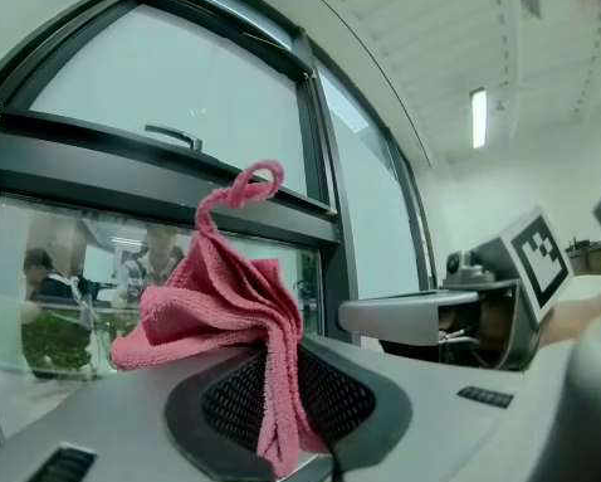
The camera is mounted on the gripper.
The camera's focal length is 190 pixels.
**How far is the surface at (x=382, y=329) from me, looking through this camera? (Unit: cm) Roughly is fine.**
12cm.

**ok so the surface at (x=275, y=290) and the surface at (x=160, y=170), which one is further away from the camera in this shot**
The surface at (x=160, y=170).

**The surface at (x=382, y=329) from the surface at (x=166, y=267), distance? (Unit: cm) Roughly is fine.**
38cm.

